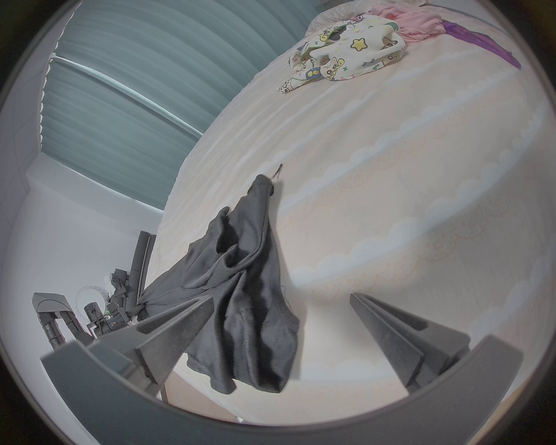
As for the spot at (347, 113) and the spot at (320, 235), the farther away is the spot at (347, 113).
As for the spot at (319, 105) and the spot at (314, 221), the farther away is the spot at (319, 105).
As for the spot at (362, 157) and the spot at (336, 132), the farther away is the spot at (336, 132).
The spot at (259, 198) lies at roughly 17.3 centimetres from the camera.
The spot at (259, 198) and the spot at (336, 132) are 11.8 centimetres apart.
